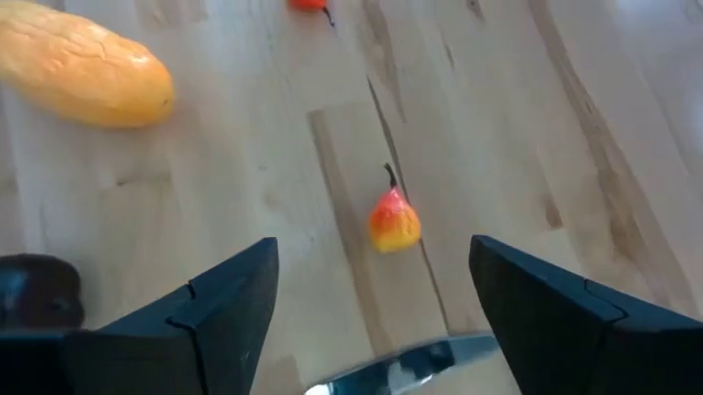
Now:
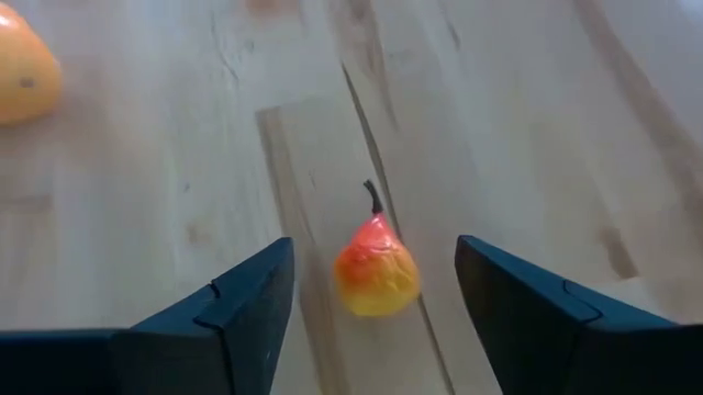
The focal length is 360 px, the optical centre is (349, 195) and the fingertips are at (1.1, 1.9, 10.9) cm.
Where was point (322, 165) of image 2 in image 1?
[354, 151]
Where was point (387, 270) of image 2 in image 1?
[402, 223]
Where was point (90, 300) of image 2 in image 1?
[203, 243]
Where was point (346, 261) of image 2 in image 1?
[376, 217]
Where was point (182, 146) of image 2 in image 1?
[257, 138]
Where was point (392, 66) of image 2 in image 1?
[403, 78]
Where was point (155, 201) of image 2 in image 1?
[240, 177]
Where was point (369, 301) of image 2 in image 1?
[390, 242]
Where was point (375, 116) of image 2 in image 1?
[390, 116]
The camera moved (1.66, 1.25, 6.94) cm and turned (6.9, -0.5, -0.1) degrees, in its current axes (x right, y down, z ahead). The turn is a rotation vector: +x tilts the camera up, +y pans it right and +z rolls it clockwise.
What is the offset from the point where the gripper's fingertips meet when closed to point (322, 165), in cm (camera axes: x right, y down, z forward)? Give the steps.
Match in image 1: (354, 151)
Lens distortion: small
With the camera's turn undone = (354, 151) rotated by (-6.9, 0.5, 0.1) degrees = (357, 195)
Disparity in x = 357 - 322 = 35 px
Pixels from centre = 357 - 349 = 8 px
Depth = (focal length * move right - pixels from centre * move ahead) / disparity = (360 * 1.66 - 8 * 6.94) / 35 = (597.6 - 55.52) / 35 = 542.08 / 35 = 15.5 cm
Right of the camera = (x - centre x) * depth / focal length = (322 - 349) * 15.5 / 360 = -1.2 cm
Down from the camera = (y - centre y) * depth / focal length = (165 - 195) * 15.5 / 360 = -1.3 cm
Offset = (right, down, depth) - fingertips = (-1.2, -1.3, 15.5) - (1.1, 1.9, 10.9) = (-2.3, -3.2, 4.6) cm
Between the fingers? no
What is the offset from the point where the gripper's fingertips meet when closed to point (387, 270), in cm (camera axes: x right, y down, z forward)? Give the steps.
Match in image 1: (402, 223)
Lens distortion: small
With the camera's turn undone = (402, 223) rotated by (-6.9, 0.5, 0.1) degrees = (406, 267)
Disparity in x = 406 - 387 = 19 px
Pixels from centre = 406 - 349 = 57 px
Depth = (focal length * move right - pixels from centre * move ahead) / disparity = (360 * 1.66 - 57 * 6.94) / 19 = (597.6 - 395.58) / 19 = 202.02 / 19 = 10.6 cm
Right of the camera = (x - centre x) * depth / focal length = (387 - 349) * 10.6 / 360 = 1.1 cm
Down from the camera = (y - centre y) * depth / focal length = (270 - 195) * 10.6 / 360 = 2.2 cm
Offset = (right, down, depth) - fingertips = (1.1, 2.2, 10.6) - (1.1, 1.9, 10.9) = (0.0, 0.3, -0.3) cm
Between the fingers? yes
